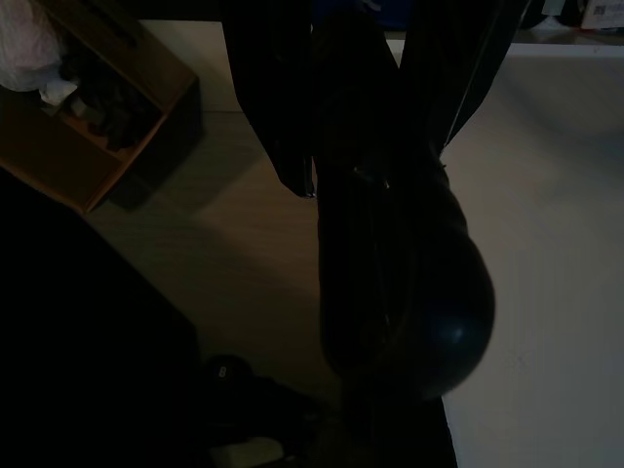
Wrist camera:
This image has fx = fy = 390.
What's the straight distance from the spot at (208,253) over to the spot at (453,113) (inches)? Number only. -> 34.6
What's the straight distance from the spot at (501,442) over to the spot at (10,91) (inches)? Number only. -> 32.0
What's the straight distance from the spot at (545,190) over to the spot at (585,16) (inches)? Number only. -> 17.3
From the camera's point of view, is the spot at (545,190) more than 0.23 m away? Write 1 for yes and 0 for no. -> 1
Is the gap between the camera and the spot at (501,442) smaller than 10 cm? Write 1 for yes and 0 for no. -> 0
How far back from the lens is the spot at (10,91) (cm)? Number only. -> 62.5
